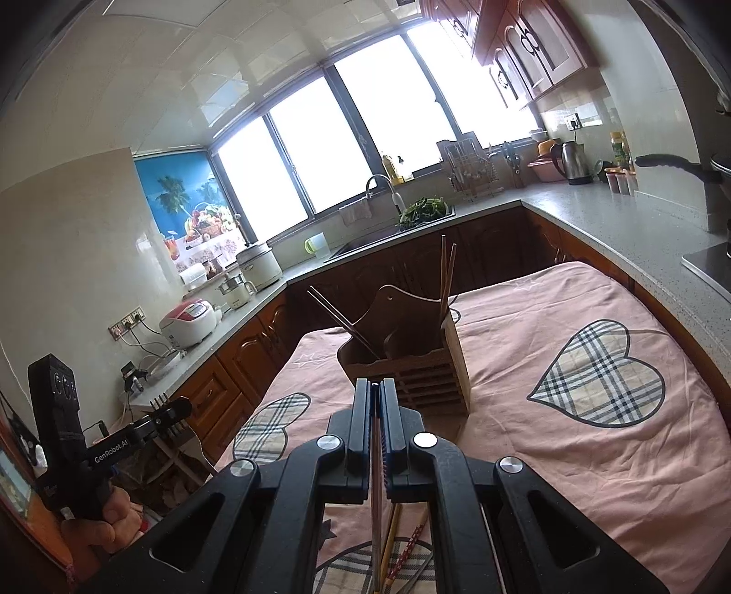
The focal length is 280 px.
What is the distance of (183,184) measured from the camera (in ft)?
5.732

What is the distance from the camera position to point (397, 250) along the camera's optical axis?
1.422m

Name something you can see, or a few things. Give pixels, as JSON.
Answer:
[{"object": "small dark fork", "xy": [159, 400]}, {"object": "thin metal-looking rod", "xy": [374, 501]}]

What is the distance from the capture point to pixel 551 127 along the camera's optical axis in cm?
130.5

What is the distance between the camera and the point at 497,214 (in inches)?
46.85

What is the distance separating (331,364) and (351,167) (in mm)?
1826

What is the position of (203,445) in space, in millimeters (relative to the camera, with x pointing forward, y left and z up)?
(922, 695, -546)

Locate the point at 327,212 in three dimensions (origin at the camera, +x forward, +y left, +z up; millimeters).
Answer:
(2108, 346, 795)

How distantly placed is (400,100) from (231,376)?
6.855 ft

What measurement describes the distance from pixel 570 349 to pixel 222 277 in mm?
1998

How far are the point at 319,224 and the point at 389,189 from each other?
1.979 ft

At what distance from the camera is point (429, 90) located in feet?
5.030

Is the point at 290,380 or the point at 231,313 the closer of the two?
the point at 290,380

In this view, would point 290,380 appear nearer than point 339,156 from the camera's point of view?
Yes

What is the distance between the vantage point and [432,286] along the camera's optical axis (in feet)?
4.799

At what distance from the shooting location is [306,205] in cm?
217.3

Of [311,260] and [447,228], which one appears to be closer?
[447,228]

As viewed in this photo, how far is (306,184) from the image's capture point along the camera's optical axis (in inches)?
83.25
